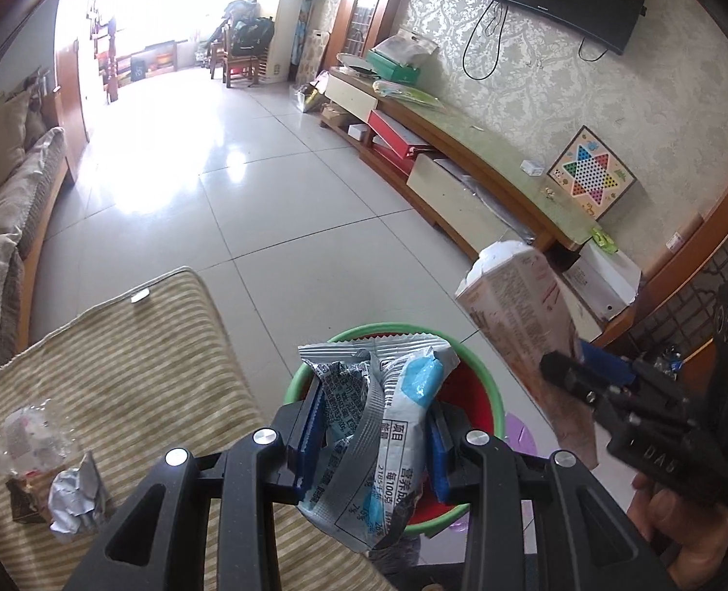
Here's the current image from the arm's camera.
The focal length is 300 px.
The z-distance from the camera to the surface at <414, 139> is 110.7 centimetres.
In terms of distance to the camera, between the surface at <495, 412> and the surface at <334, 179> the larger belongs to the surface at <334, 179>.
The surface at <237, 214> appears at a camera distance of 102.8 centimetres.
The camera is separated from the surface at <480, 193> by 97.4 centimetres.
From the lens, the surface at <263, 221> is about 103.1 centimetres away.
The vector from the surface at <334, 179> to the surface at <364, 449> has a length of 134.7 centimetres.
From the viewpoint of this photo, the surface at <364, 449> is 9.1 centimetres away.
